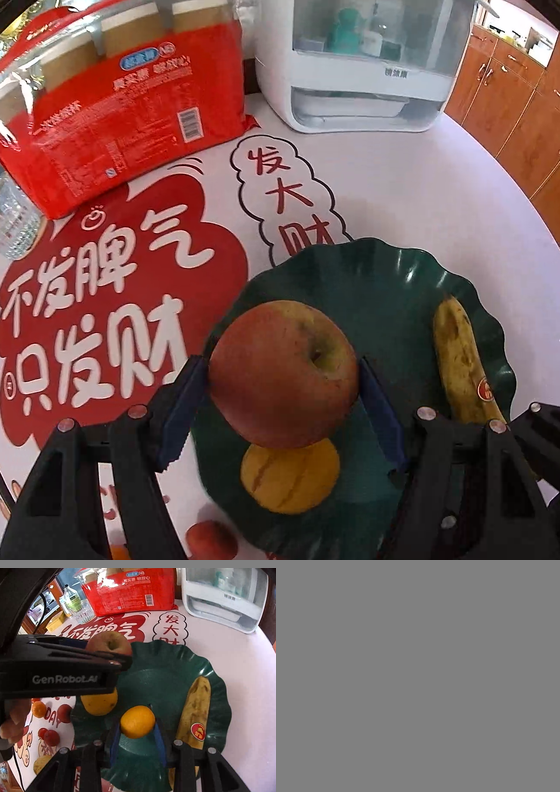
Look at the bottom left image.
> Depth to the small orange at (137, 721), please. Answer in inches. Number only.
4.1
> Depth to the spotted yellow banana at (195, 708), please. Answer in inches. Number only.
4.7
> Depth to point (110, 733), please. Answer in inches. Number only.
3.4
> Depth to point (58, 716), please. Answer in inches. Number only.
6.3
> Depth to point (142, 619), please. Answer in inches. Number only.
12.1
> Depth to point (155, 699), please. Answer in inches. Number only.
6.5
